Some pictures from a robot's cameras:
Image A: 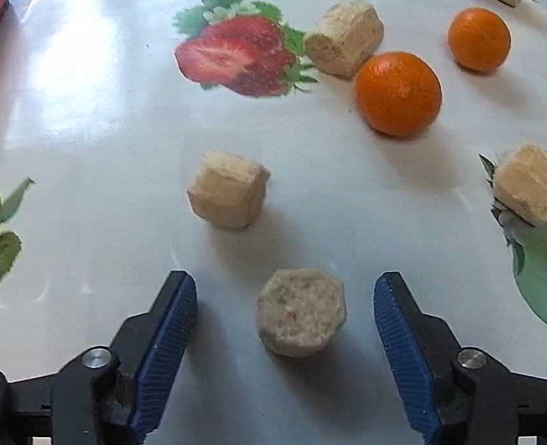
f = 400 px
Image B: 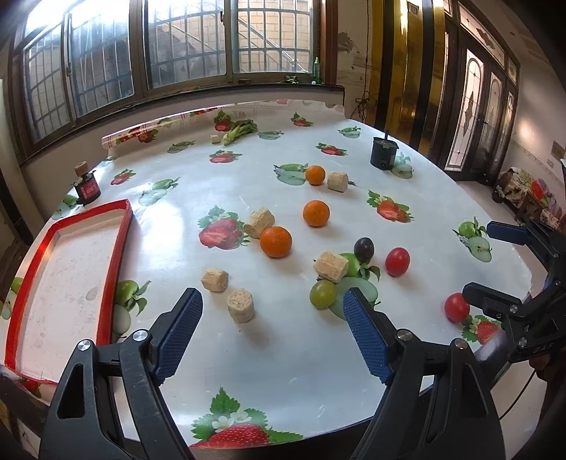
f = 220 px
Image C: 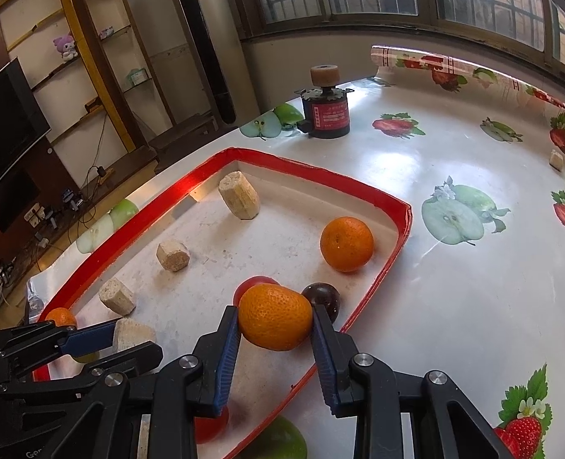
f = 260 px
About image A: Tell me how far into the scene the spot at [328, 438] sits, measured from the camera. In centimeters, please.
It's roughly 11.2 centimeters from the lens.
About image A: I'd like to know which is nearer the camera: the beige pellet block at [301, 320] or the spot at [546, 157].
The beige pellet block at [301, 320] is closest.
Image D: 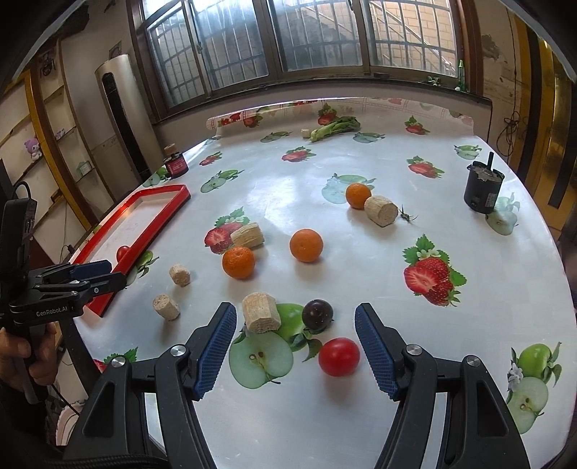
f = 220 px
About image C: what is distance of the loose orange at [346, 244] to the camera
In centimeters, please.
Around 15.1 centimeters.
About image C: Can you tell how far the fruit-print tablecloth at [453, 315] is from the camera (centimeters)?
Around 13.0 centimeters.
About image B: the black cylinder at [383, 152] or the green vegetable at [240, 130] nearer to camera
The black cylinder, I think.
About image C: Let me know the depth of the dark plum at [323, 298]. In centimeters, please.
Maybe 13.4 centimeters.
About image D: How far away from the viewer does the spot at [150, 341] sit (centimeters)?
Approximately 19.9 centimeters.
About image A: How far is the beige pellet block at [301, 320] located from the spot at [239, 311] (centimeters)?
They're about 3.2 centimeters apart.
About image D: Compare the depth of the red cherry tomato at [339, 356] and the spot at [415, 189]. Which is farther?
It would be the spot at [415, 189].
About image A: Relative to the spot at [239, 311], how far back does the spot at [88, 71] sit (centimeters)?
The spot at [88, 71] is 4.2 centimeters farther back.
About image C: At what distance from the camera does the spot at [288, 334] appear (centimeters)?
Its depth is about 10.2 centimeters.
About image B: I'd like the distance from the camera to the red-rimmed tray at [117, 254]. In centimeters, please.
Estimated at 22.8 centimeters.
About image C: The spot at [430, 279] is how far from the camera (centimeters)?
The spot at [430, 279] sits about 15.2 centimeters away.
